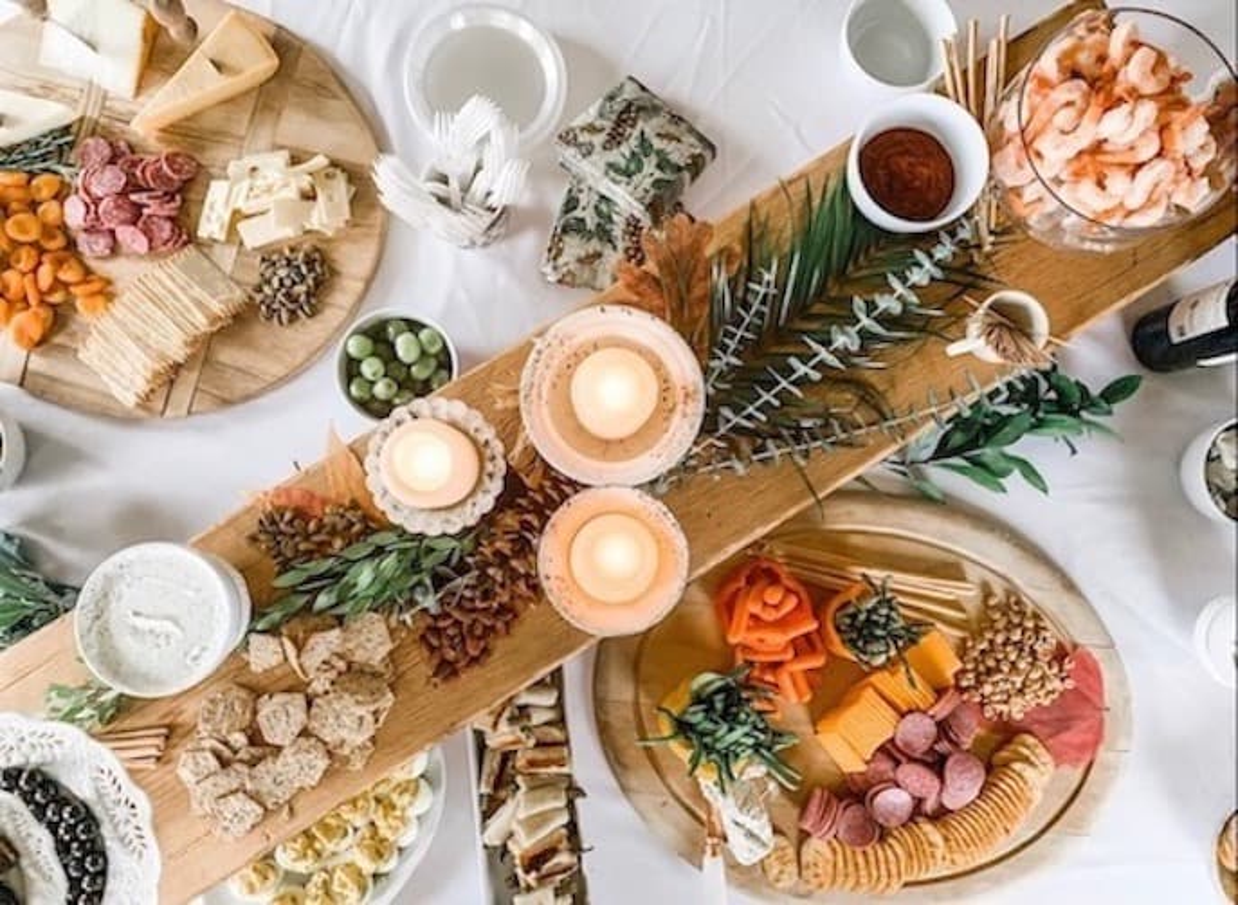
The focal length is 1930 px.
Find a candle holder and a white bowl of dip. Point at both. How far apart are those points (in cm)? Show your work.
Candle holder: pixel (570, 393), depth ≈ 140.3 cm
White bowl of dip: pixel (159, 619), depth ≈ 138.7 cm
Offset in the image plane ≈ 33.6 cm
Depth offset = 140.3 - 138.7 = 1.6 cm
Total distance = √(offset in the image plane² + depth offset²) = √(33.6² + 1.6²) = 33.6 cm
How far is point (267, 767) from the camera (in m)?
1.389
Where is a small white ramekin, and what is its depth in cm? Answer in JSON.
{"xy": [224, 597], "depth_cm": 137.8}
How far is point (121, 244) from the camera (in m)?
1.569
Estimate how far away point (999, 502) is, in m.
1.641
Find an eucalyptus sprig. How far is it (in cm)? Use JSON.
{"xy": [1010, 426], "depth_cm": 158.0}
